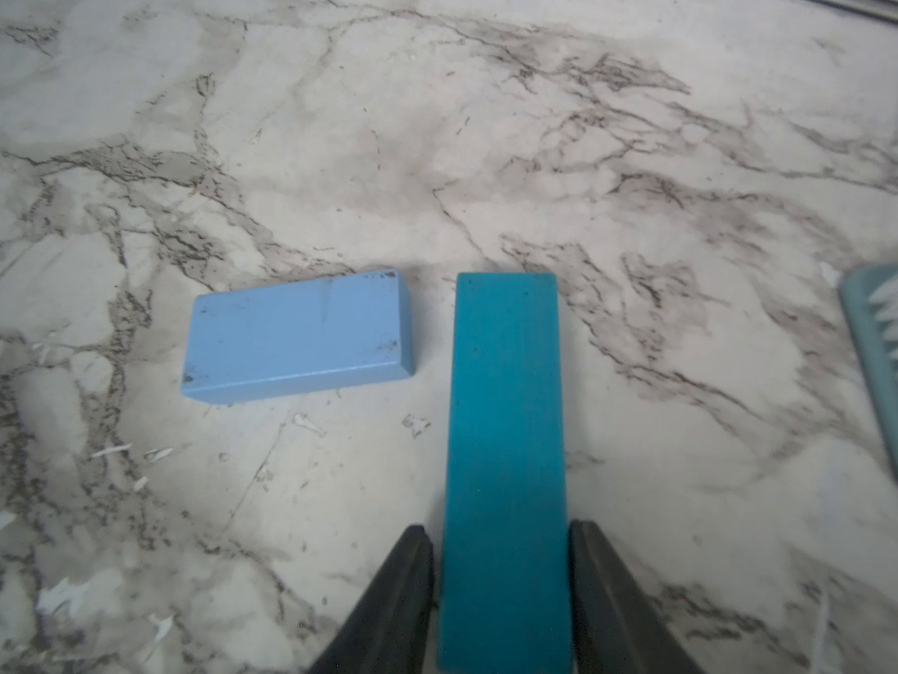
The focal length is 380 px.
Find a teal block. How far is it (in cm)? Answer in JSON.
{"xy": [504, 605], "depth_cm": 7.9}
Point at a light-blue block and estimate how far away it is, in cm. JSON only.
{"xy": [309, 335], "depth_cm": 10.3}
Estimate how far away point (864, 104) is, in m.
0.144
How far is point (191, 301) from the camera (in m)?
0.125
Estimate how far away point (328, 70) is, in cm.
16.0
